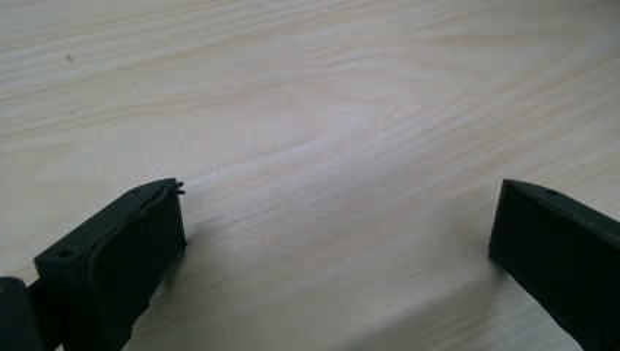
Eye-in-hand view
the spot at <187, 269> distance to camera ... 9.4 centimetres
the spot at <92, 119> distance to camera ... 11.7 centimetres
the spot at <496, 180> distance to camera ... 10.7 centimetres
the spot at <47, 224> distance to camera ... 10.0 centimetres
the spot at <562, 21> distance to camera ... 14.0 centimetres
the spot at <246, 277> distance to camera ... 9.4 centimetres
